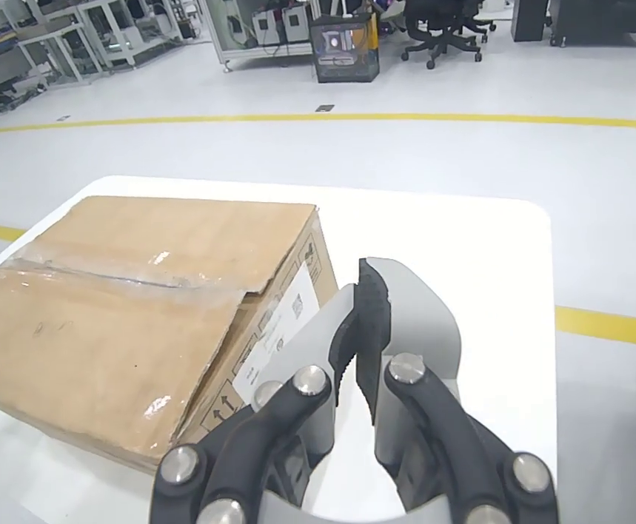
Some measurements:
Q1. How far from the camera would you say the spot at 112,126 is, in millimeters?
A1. About 3159 millimeters.

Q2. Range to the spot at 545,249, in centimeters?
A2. 45.1 centimeters or so.

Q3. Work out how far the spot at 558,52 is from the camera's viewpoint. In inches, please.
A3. 105.1 inches, roughly.

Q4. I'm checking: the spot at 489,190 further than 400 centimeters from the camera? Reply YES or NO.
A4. NO

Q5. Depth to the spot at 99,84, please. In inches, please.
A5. Somewhere near 170.9 inches.

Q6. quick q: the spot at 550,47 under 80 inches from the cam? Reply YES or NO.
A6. NO

